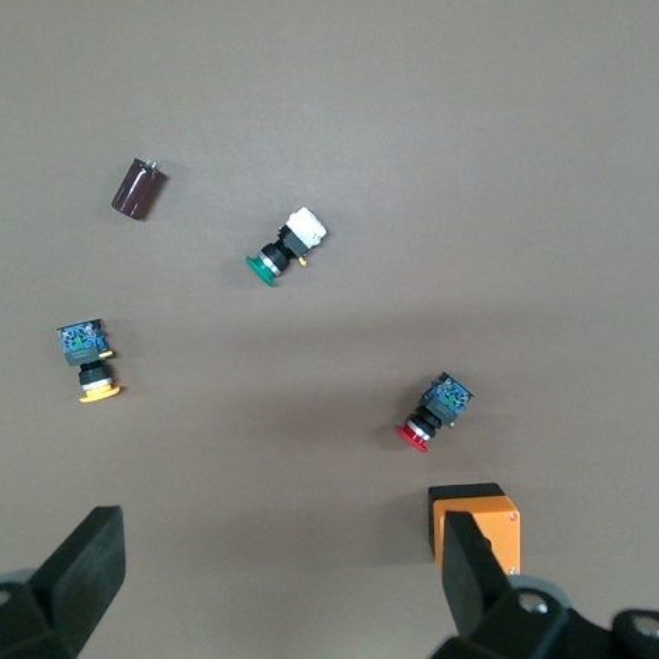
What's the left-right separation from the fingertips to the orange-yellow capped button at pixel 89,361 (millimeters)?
left 214 mm
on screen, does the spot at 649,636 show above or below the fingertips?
below
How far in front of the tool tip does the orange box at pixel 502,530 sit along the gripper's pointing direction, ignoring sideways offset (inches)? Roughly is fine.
~13 in
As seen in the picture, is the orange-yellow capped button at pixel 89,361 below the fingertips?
no
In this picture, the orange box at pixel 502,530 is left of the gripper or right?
right
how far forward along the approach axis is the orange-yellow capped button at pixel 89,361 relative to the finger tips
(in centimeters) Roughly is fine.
~37 cm
